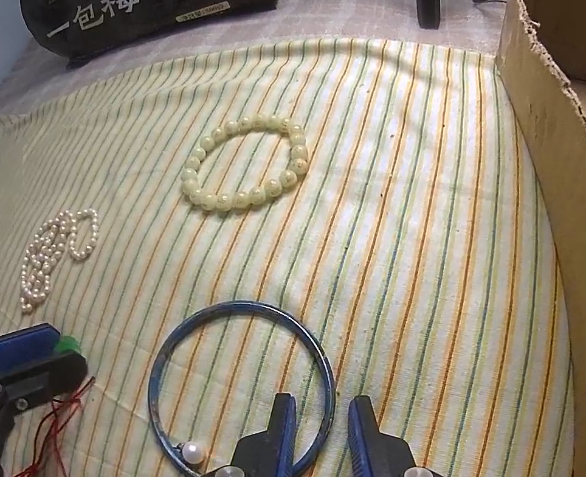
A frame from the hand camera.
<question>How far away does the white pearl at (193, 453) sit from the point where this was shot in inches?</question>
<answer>4.5 inches.</answer>
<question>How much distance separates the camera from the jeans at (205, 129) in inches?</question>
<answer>No jeans visible.</answer>
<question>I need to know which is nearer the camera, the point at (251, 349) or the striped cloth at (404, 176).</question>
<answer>The point at (251, 349).</answer>
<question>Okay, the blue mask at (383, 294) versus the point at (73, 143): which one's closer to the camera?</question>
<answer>Not in view.</answer>
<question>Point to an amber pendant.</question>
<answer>Not in frame.</answer>
